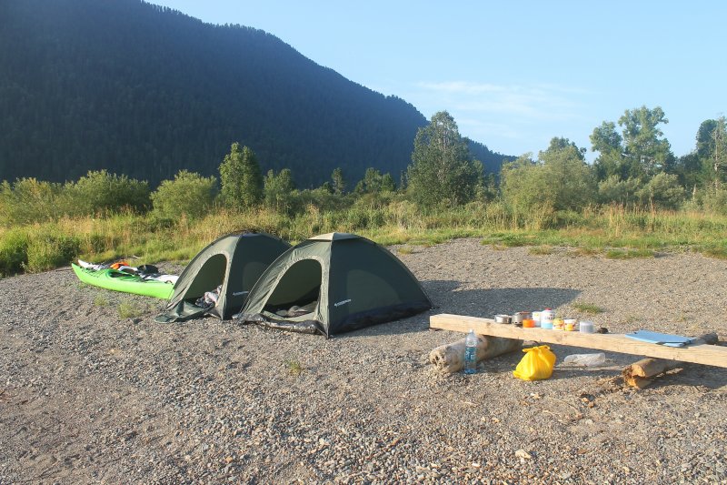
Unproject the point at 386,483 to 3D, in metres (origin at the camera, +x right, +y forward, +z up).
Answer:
(0.14, 3.36, -1.45)

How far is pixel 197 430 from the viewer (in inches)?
168

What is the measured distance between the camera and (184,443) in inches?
160

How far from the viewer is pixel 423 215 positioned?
59.5ft

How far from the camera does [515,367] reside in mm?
5414

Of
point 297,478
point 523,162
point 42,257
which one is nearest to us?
point 297,478

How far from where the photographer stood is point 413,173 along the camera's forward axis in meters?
40.9

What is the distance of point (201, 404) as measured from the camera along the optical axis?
4820 mm

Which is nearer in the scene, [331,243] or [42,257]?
[331,243]

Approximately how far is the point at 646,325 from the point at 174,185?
19.9 meters

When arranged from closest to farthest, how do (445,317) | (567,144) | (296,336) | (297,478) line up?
(297,478)
(445,317)
(296,336)
(567,144)

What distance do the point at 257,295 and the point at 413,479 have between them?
184 inches

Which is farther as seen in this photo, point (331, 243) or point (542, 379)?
point (331, 243)

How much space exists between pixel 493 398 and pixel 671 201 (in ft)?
126

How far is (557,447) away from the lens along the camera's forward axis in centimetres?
372

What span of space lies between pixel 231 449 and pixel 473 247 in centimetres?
996

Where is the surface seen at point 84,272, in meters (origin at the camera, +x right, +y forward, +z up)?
(-5.66, 11.38, -0.61)

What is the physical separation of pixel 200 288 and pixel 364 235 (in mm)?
7313

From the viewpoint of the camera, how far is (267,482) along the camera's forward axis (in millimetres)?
3455

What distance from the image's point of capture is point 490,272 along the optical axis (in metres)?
10.5

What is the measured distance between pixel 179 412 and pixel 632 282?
297 inches

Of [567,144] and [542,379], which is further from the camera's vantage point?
[567,144]

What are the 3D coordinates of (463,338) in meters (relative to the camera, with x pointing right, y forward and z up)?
(1.07, 6.00, -1.02)
